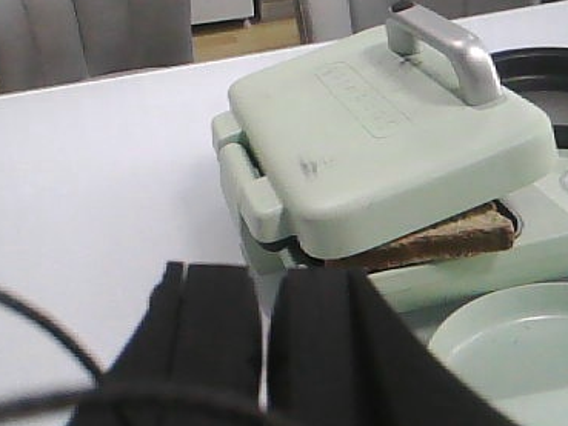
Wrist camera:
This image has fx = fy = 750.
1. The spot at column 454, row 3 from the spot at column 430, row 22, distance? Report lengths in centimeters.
100.7 centimeters
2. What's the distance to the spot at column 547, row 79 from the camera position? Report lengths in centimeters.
67.1 centimeters
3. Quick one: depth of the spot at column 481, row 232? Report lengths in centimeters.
43.8 centimeters
